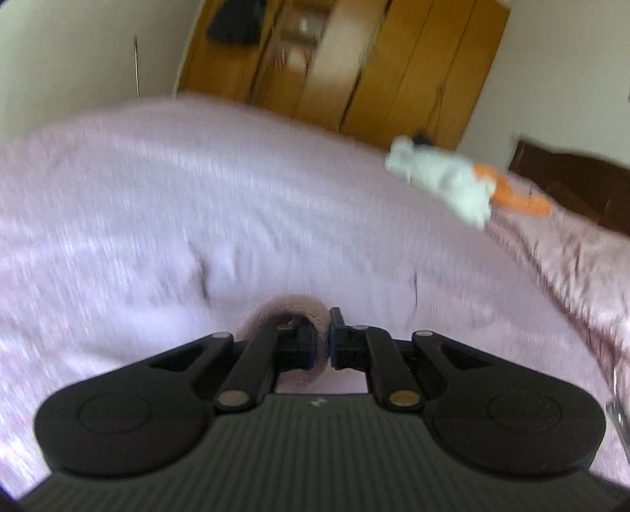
[request] Let me know the depth of the spot at 520,112. Answer in feet. Format: JSON
[reply] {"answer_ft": 6.1}
[request] The spot at 426,17 is it farther from camera than the spot at 183,175? Format: JSON
[reply] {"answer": true}
[request] the depth at the spot at 94,88 in feet? Format: JSON
[reply] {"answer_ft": 4.7}
[request] In terms of distance from the camera, does the spot at 377,12 exceed the spot at 200,16? Format: JSON
[reply] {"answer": false}
